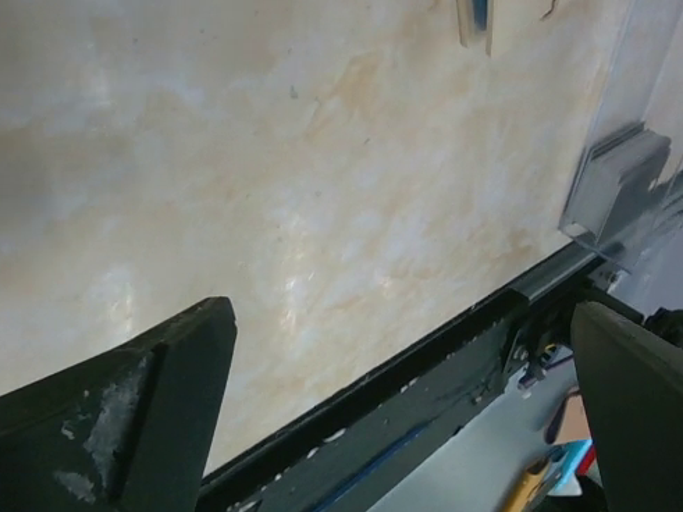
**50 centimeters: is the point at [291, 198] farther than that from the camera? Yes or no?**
no

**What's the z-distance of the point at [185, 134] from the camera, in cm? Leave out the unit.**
18

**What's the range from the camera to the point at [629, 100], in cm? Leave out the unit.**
41

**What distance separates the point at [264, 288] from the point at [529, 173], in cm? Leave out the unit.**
19

